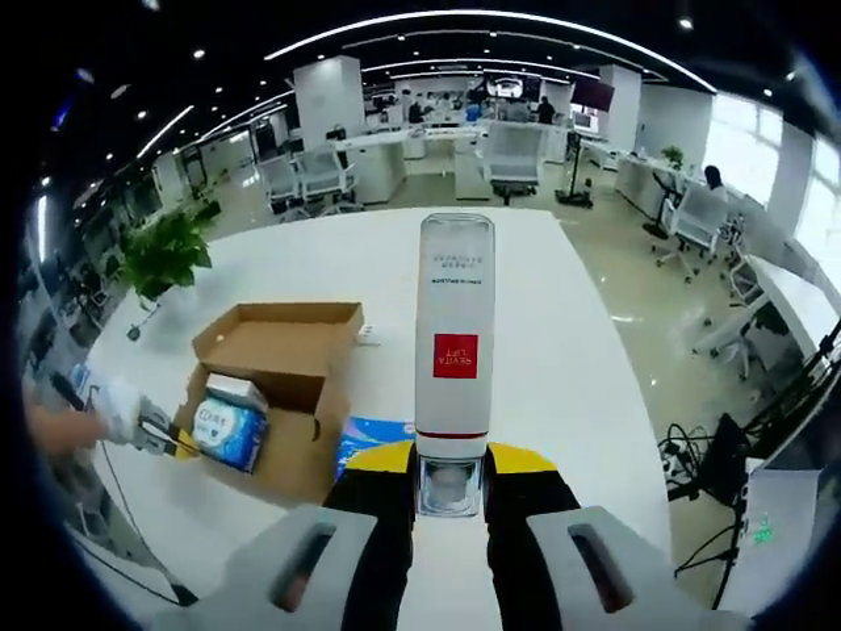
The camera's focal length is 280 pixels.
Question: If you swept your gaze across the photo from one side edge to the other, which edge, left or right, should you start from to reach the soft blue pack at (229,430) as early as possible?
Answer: left

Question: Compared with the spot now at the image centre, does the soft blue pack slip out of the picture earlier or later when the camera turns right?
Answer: earlier

